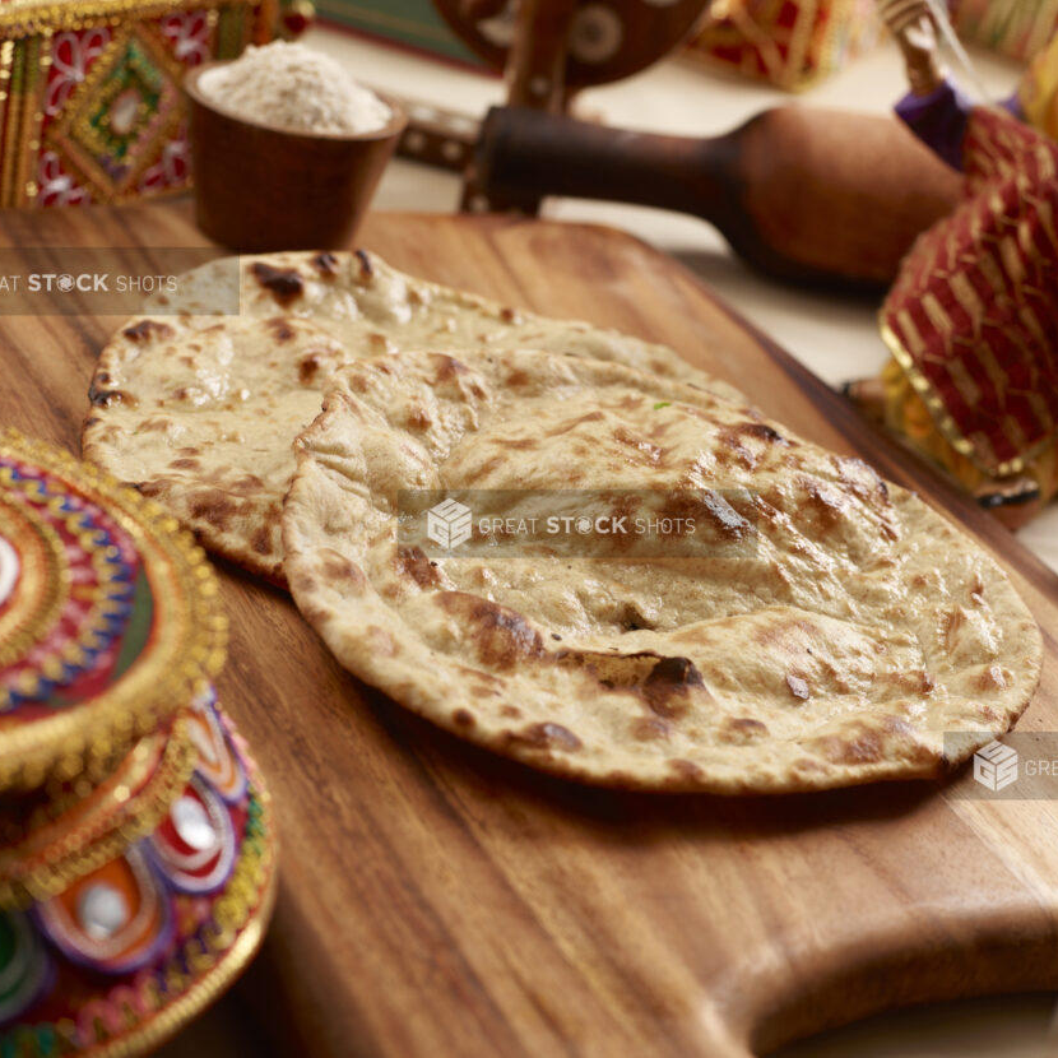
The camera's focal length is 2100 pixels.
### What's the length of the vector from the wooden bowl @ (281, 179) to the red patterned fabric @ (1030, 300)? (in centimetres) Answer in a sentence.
The wooden bowl @ (281, 179) and the red patterned fabric @ (1030, 300) are 26.8 cm apart.

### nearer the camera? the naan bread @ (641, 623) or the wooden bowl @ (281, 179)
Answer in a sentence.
Between the naan bread @ (641, 623) and the wooden bowl @ (281, 179), the one more in the foreground is the naan bread.

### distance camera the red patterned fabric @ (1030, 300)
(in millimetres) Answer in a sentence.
Measured from the camera, the red patterned fabric @ (1030, 300) is 751 mm away.

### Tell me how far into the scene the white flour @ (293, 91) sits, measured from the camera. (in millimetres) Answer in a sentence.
From the viewpoint of this photo, the white flour @ (293, 91) is 711 mm away.

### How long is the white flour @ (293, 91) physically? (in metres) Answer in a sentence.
Judging from the image, the white flour @ (293, 91) is about 0.064 m long.

